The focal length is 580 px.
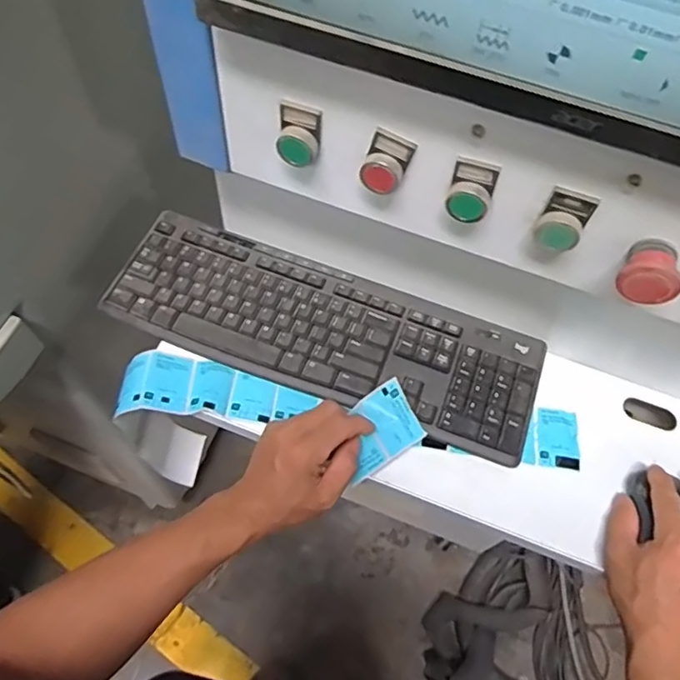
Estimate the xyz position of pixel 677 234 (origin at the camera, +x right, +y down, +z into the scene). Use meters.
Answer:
(0.221, -0.069, 0.379)

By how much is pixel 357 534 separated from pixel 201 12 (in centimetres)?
134.6

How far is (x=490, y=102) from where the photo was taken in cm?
33.3

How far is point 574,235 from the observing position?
1.299 ft

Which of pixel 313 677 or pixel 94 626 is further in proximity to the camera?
pixel 313 677

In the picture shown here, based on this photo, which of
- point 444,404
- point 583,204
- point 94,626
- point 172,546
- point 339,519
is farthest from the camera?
point 339,519

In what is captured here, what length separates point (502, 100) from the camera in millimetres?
329

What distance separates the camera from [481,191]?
0.400 metres

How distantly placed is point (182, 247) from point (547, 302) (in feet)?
1.445

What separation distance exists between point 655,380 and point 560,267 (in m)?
0.278

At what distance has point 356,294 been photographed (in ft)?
2.005

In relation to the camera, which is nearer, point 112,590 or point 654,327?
point 112,590

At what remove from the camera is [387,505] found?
59.42 inches

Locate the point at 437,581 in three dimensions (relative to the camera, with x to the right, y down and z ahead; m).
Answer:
(0.246, 0.611, 1.472)

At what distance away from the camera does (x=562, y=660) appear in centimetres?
137.9

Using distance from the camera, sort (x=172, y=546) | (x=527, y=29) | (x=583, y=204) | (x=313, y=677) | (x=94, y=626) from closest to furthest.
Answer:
(x=527, y=29) < (x=583, y=204) < (x=94, y=626) < (x=172, y=546) < (x=313, y=677)

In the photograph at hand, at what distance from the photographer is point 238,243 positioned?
0.640 metres

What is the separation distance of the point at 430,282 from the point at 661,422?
12.18 inches

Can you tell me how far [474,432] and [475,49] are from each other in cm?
33.7

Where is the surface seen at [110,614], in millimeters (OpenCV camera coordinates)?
(-171, 204, 432)

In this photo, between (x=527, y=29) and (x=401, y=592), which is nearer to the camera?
(x=527, y=29)

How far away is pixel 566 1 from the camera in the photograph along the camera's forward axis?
0.275m

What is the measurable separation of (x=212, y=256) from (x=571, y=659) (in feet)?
4.331
